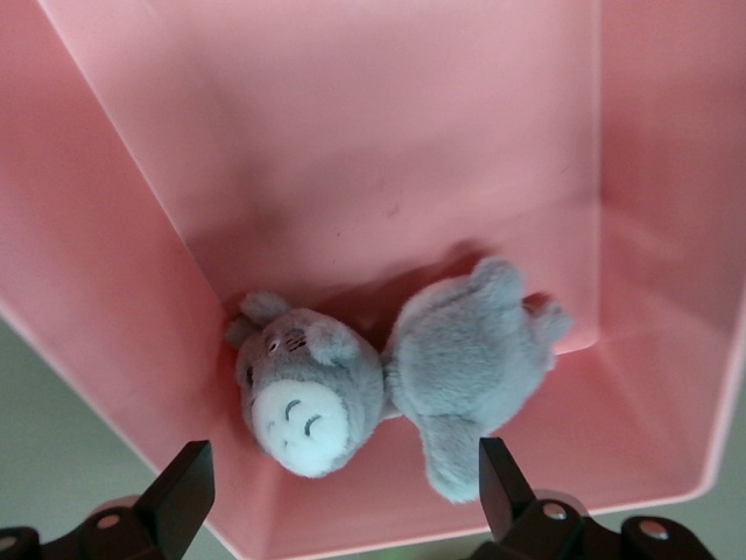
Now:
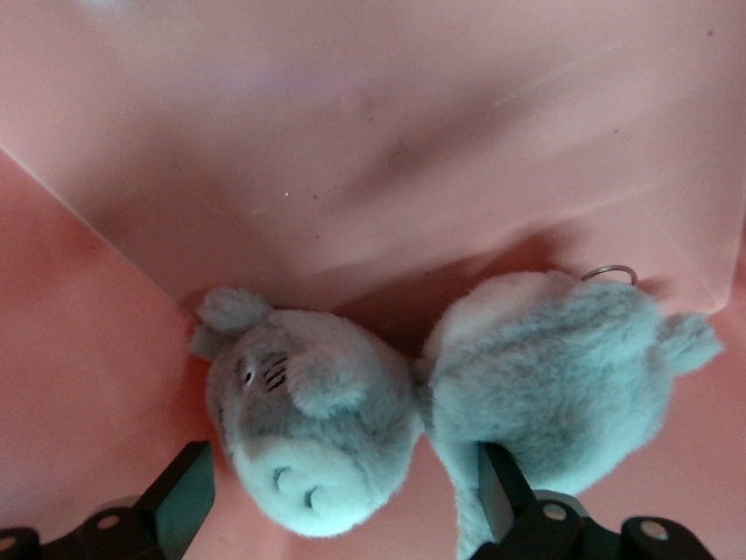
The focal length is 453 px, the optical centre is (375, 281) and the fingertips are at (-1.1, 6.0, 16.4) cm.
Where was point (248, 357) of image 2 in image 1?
[277, 331]
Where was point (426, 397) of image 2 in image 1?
[391, 366]
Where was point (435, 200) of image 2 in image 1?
[407, 229]
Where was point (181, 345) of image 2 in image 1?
[218, 335]
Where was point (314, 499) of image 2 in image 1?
[312, 428]
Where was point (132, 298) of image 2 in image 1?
[196, 292]
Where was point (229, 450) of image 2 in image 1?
[250, 400]
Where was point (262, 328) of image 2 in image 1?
[287, 315]
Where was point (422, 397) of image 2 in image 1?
[388, 370]
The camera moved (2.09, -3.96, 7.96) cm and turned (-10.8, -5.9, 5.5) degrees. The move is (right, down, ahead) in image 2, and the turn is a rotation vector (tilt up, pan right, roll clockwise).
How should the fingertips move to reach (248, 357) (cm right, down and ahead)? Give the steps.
In image 1: (277, 331)
Lens distortion: small
Without the rotation = (277, 331) rotated by (10.8, 5.9, -5.5) degrees = (326, 252)
Disparity in y = 252 - 357 = -105 px
Pixels from centre = 252 - 281 = -29 px
Depth = (focal length * move down - pixels from centre * move ahead) / disparity = (453 * (-3.96) - (-29) * 7.96) / (-105) = (-1793.88 - (-230.84)) / (-105) = -1563.04 / (-105) = 14.9 cm
Right of the camera = (x - centre x) * depth / focal length = (248 - 375) * 14.9 / 453 = -4.2 cm
Down from the camera = (y - centre y) * depth / focal length = (357 - 281) * 14.9 / 453 = 2.5 cm
From the fingertips = (right, down, depth) - fingertips = (-4.2, 2.5, 14.9) - (-1.1, 6.0, 16.4) = (-3.1, -3.5, -1.5) cm
Would the fingertips close on that exact spot? no
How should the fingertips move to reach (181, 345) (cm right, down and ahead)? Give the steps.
In image 1: (218, 335)
Lens distortion: small
Without the rotation = (218, 335) rotated by (10.8, 5.9, -5.5) degrees = (271, 261)
Disparity in x = 271 - 181 = 90 px
Pixels from centre = 271 - 375 = -104 px
Depth = (focal length * move right - pixels from centre * move ahead) / disparity = (453 * 2.09 - (-104) * 7.96) / 90 = (946.77 - (-827.84)) / 90 = 1774.61 / 90 = 19.7 cm
Right of the camera = (x - centre x) * depth / focal length = (181 - 375) * 19.7 / 453 = -8.4 cm
Down from the camera = (y - centre y) * depth / focal length = (345 - 281) * 19.7 / 453 = 2.8 cm
From the fingertips = (right, down, depth) - fingertips = (-8.4, 2.8, 19.7) - (-1.1, 6.0, 16.4) = (-7.3, -3.2, 3.3) cm
Would the fingertips close on that exact spot? no
